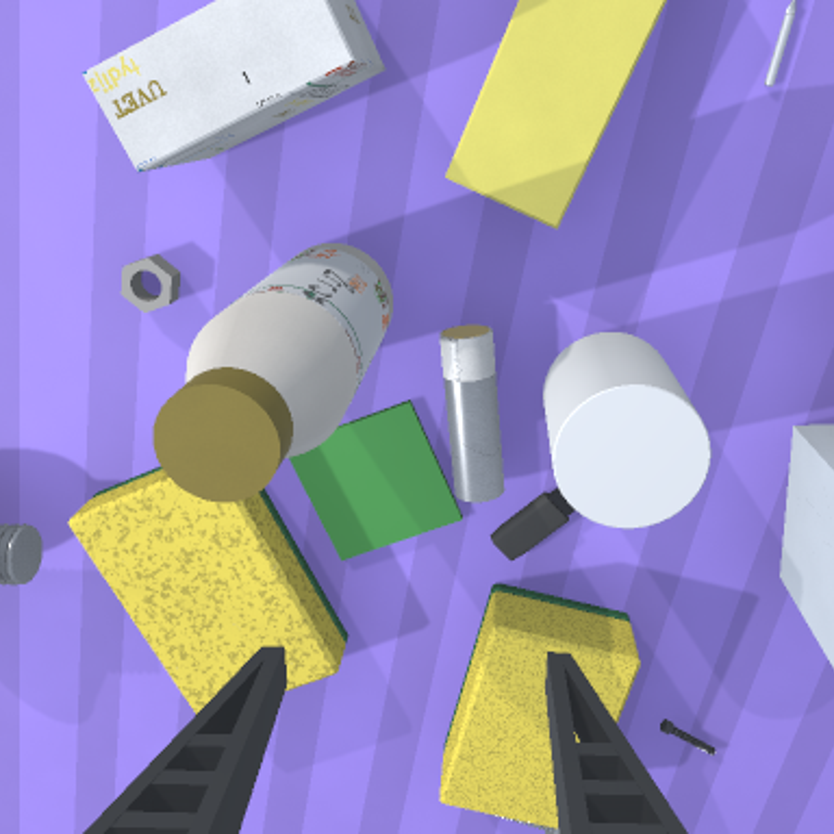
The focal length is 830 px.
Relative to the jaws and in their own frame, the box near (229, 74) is 6.3 centimeters left, 10.2 centimeters up and 13.8 centimeters forward.
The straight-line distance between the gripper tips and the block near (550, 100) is 20.7 centimeters.
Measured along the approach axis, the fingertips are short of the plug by 20.0 centimeters.
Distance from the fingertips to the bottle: 9.4 centimeters.
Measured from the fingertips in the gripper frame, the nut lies 12.6 centimeters left, 2.6 centimeters up and 20.3 centimeters forward.
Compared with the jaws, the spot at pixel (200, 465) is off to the left.
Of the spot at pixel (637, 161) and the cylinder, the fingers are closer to the cylinder.
